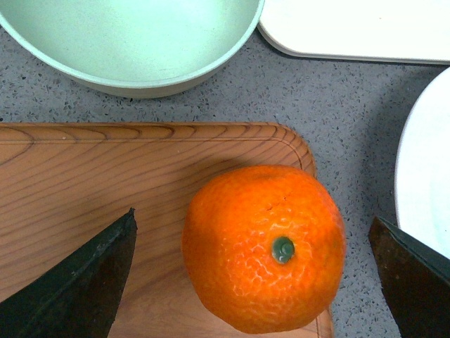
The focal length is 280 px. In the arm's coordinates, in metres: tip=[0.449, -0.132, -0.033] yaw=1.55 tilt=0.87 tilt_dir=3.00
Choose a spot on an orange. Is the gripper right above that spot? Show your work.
Orange: pixel (263, 239)
Where the gripper would land: (253, 224)
Gap right in the image ≈ 0.003 m
Gap up in the image ≈ -0.006 m
Image right, in the arm's axes = (cos(yaw), sin(yaw)) = (cos(1.55), sin(1.55)) = (0.021, 1.000)
Image up, in the arm's axes = (-sin(yaw), cos(yaw)) = (-1.000, 0.021)
Move = gap right × image right + gap up × image up = 0.003 × (0.021, 1.000) + (-0.006) × (-1.000, 0.021) = (0.006, 0.003) m
Goal = tip + move = (0.449, -0.132) + (0.006, 0.003) = (0.455, -0.129) m
Length of the move = √(0.006² + 0.003²) = 0.007 m
Lined up (within 0.02 m)? 0.007 < 0.02, so yes
